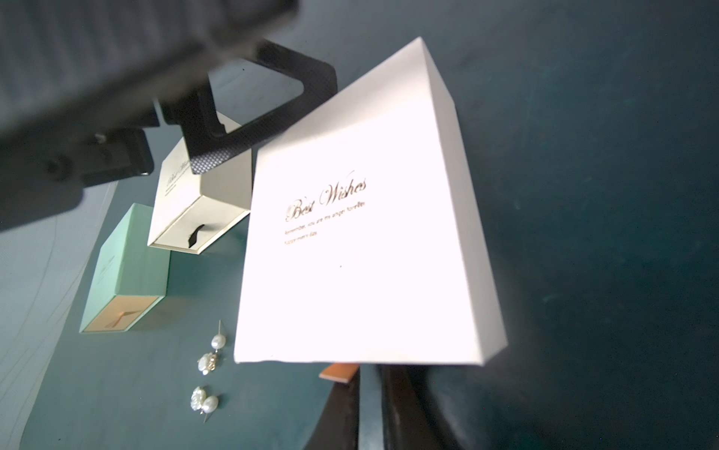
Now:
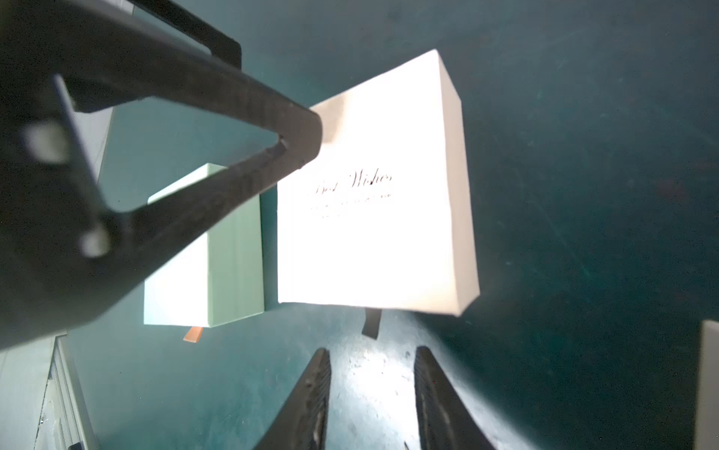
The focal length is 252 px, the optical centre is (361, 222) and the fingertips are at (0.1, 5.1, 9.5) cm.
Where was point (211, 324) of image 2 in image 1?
[118, 293]
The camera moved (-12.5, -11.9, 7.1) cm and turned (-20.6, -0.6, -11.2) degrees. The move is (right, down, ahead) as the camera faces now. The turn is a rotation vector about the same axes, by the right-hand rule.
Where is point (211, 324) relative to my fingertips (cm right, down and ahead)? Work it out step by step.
Same point in image 1: (118, 293)
Lens distortion: small
With the camera's turn undone = (118, 293) rotated by (20.6, 0.6, 11.2) degrees = (123, 153)
Disparity in y = 153 - 324 = -171 px
Pixels from centre = 153 - 222 = -69 px
Depth = (focal length × move down - pixels from centre × move ahead) / disparity = (252 × (-11.9) - (-69) × 7.1) / (-171) = (-2998.8 - (-489.9)) / (-171) = -2508.9 / (-171) = 14.7 cm
Right of the camera ≈ -8.8 cm
Down from the camera ≈ 5.6 cm
From the fingertips = (right, down, depth) - fingertips = (-8.8, 5.6, 14.7) - (0.1, 5.1, 9.5) = (-8.9, 0.5, 5.2) cm
If I closed now, would that point be between the fingertips? no
